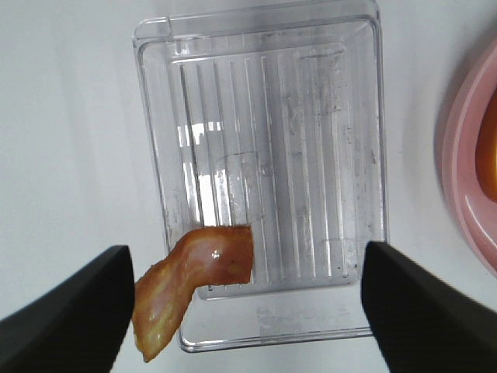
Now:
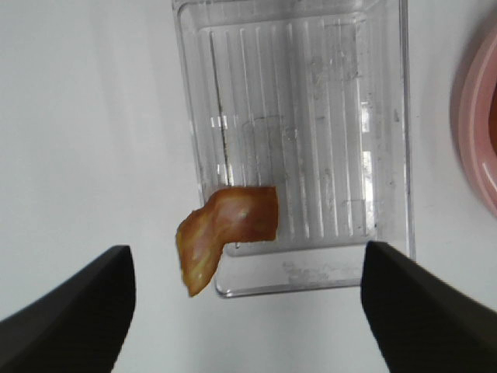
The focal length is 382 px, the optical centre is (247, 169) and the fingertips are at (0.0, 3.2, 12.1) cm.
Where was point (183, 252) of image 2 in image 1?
[137, 316]
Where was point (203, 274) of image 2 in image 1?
[163, 334]
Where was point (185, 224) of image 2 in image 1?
[142, 283]
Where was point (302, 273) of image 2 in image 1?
[275, 322]
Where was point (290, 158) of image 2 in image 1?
[266, 195]
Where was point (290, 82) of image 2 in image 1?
[265, 117]
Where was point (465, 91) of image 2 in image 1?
[450, 122]
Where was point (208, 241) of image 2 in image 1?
[171, 294]
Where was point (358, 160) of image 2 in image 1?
[336, 198]
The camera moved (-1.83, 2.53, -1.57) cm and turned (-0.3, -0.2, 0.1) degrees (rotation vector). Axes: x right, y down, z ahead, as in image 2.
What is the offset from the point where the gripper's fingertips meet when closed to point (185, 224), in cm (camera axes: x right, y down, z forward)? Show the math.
Match in image 1: (142, 283)
Lens distortion: small
Without the rotation = (142, 283) rotated by (0.3, 0.2, -0.1) degrees = (144, 281)
Disparity in y = 281 - 224 = 57 px
Pixels from centre = 281 - 169 = 112 px
Depth = (focal length · move down - pixels from centre · move ahead) / disparity = (382 · 2.53 - 112 · (-1.57)) / 57 = (966.46 - (-175.84)) / 57 = 1142.3 / 57 = 20.0 cm
Right of the camera = (x - centre x) · depth / focal length = (185 - 247) · 20.0 / 382 = -3.2 cm
Down from the camera = (y - centre y) · depth / focal length = (224 - 169) · 20.0 / 382 = 2.9 cm
From the fingertips = (right, down, depth) - fingertips = (-3.2, 2.9, 20.0) - (0.0, 3.2, 12.1) = (-3.2, -0.3, 7.9) cm
Between the fingers? no
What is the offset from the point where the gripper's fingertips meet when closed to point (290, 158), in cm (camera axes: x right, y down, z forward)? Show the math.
Match in image 1: (266, 195)
Lens distortion: small
Without the rotation = (266, 195) rotated by (0.3, 0.2, -0.1) degrees = (267, 193)
Disparity in y = 193 - 158 = 35 px
Pixels from centre = 193 - 169 = 24 px
Depth = (focal length · move down - pixels from centre · move ahead) / disparity = (382 · 2.53 - 24 · (-1.57)) / 35 = (966.46 - (-37.68)) / 35 = 1004.14 / 35 = 28.7 cm
Right of the camera = (x - centre x) · depth / focal length = (290 - 247) · 28.7 / 382 = 3.2 cm
Down from the camera = (y - centre y) · depth / focal length = (158 - 169) · 28.7 / 382 = -0.8 cm
From the fingertips = (right, down, depth) - fingertips = (3.2, -0.8, 28.7) - (0.0, 3.2, 12.1) = (3.2, -4.0, 16.6) cm
Between the fingers? no
